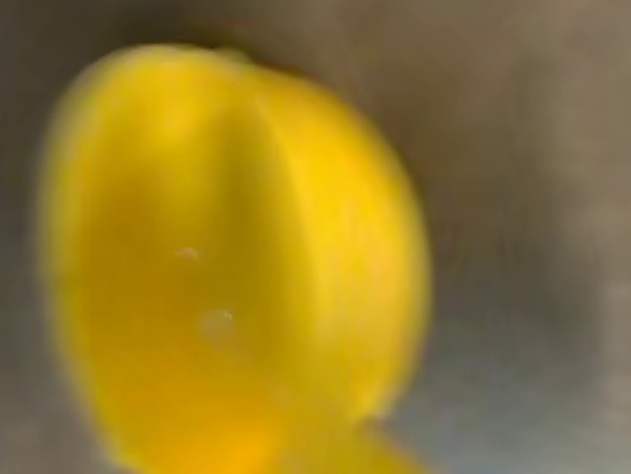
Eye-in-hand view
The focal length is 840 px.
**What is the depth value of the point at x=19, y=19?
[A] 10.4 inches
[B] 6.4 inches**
[B] 6.4 inches

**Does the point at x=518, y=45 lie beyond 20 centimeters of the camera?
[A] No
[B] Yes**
[A] No

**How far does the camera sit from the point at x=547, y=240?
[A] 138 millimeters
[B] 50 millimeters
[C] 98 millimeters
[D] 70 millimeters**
[A] 138 millimeters

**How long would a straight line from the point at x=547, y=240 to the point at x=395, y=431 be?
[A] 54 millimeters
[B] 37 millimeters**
[A] 54 millimeters

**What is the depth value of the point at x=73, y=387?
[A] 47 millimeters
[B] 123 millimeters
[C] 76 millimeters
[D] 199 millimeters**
[D] 199 millimeters

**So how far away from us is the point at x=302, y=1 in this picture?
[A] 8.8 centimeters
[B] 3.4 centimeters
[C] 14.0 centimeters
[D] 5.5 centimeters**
[C] 14.0 centimeters

